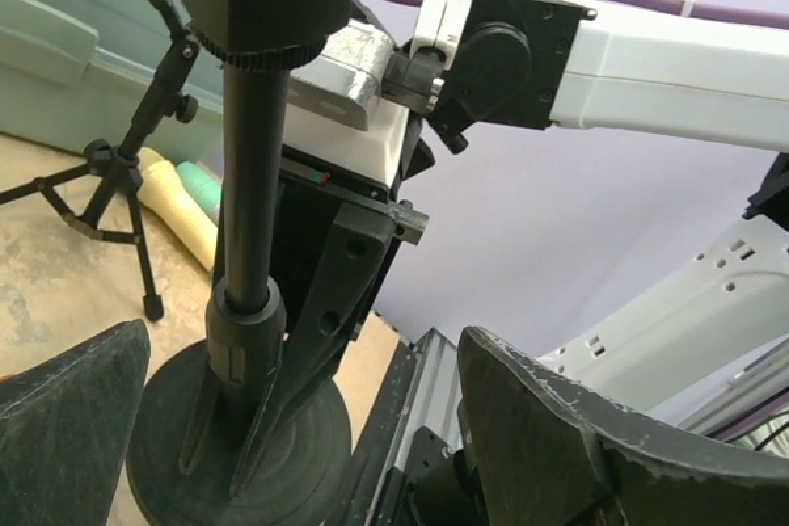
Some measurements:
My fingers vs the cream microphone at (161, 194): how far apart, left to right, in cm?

left: 15.5 centimeters

